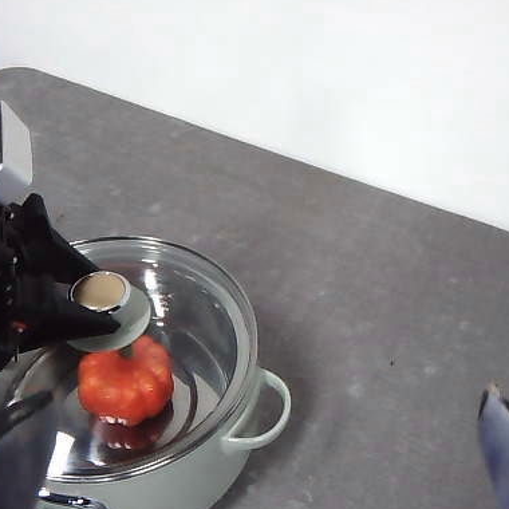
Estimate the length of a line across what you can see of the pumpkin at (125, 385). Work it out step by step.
Physical span ≈ 7.8 cm
Edges: (80, 401), (172, 370)
Apparent span = √((172 − 80)² + (401 − 370)²) = 97 px
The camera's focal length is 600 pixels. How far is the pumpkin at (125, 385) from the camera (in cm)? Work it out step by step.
Depth = focal length × physical span / apparent span = 600 × 7.8 / 97 = 48.2 cm
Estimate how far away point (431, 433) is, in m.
0.602
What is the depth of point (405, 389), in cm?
63.6
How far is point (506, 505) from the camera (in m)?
0.118
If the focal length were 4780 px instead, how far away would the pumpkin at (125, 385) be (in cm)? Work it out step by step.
Depth = focal length × physical span / apparent span = 4780 × 7.8 / 97 = 384.4 cm
